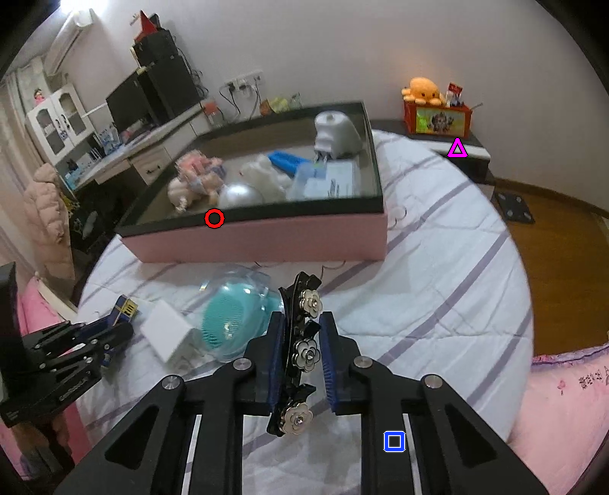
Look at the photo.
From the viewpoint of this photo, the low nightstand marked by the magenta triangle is 778 mm away.
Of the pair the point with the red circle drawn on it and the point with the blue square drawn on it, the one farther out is the point with the red circle drawn on it.
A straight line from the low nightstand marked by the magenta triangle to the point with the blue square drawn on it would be 1141 mm long.
